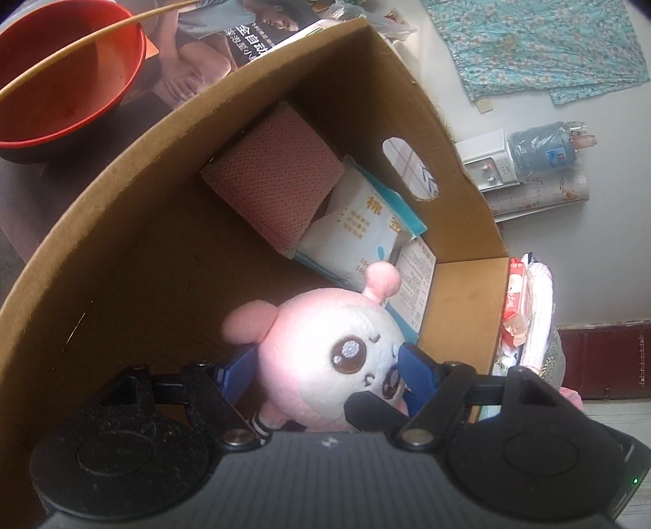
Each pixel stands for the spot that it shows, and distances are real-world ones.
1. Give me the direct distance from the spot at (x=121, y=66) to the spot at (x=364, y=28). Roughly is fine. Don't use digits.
eighteen centimetres
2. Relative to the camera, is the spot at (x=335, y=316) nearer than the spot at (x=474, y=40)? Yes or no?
yes
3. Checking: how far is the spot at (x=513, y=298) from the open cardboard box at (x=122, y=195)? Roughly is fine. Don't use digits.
sixty-seven centimetres
